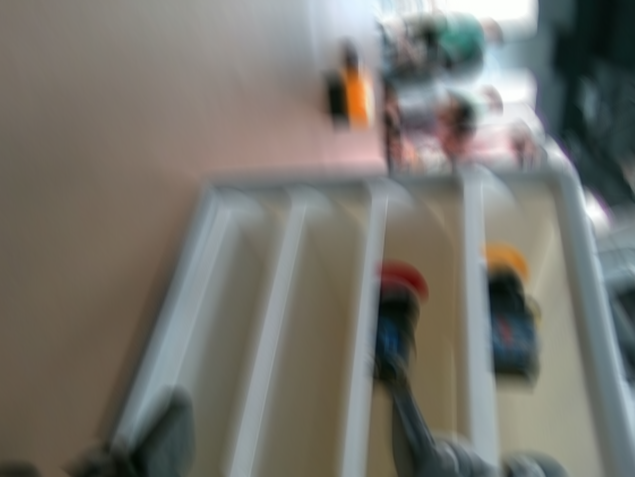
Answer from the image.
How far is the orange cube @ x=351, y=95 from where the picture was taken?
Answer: 76.1 cm
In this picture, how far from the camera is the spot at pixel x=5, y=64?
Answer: 20.8 cm
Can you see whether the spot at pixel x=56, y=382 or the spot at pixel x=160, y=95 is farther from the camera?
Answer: the spot at pixel x=160, y=95
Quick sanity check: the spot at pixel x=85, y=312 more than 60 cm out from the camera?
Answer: no
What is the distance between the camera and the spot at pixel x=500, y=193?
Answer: 32.1 cm
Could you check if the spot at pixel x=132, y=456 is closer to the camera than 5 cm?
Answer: no
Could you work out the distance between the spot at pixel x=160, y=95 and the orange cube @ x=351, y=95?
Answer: 49.3 cm
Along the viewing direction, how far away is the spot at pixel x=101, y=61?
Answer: 26.6 cm
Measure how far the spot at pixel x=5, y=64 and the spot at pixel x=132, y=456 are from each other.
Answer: 19.5 cm
